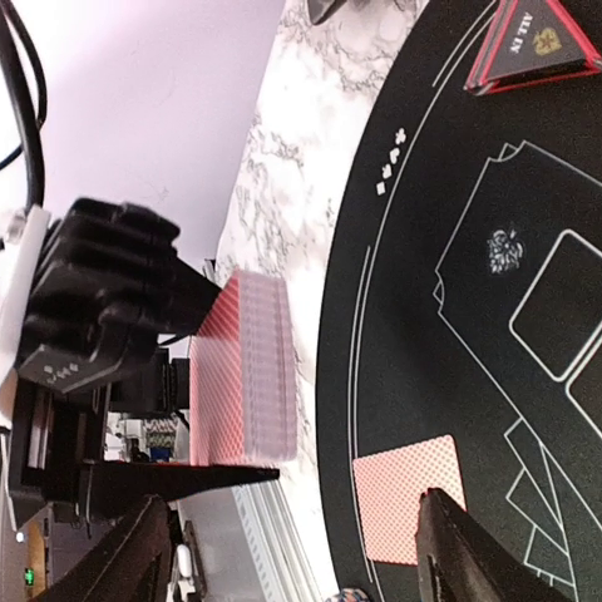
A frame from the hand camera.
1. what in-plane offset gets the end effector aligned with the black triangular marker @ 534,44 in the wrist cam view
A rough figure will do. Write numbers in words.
Right four inches; up five inches
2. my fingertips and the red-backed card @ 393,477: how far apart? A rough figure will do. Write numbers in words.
Five inches
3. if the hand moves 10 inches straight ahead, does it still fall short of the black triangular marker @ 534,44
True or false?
False
